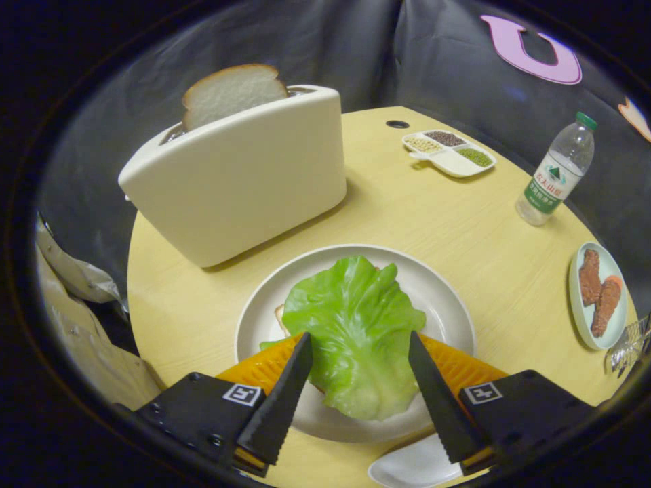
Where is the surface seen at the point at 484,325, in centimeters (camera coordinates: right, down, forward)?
(15.7, 9.6, 16.8)

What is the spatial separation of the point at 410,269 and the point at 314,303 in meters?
0.094

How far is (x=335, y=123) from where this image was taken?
172 millimetres

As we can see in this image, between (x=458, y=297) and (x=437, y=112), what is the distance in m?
0.633

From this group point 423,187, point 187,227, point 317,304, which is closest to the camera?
point 317,304

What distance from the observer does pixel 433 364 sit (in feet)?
0.281

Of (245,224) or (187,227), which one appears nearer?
(187,227)

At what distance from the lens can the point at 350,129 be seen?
1.370 feet

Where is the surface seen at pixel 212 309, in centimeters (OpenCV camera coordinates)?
(-13.2, 8.1, 22.0)

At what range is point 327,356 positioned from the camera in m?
0.128

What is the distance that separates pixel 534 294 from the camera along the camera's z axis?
0.170m

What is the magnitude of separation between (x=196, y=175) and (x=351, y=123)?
42.1cm

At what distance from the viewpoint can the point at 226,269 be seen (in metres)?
0.248

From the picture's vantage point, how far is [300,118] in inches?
5.96

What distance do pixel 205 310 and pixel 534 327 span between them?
1.250 feet

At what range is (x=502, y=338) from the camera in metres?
0.154

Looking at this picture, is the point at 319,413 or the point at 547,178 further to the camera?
the point at 547,178

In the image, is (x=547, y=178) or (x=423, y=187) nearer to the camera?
(x=547, y=178)

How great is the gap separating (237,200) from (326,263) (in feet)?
0.349

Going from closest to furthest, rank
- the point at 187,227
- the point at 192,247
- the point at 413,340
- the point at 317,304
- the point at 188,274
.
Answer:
the point at 413,340, the point at 317,304, the point at 187,227, the point at 192,247, the point at 188,274

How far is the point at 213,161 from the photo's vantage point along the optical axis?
146mm

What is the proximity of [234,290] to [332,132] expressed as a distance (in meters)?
0.209

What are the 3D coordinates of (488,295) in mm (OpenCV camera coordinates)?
(173, 63, 186)
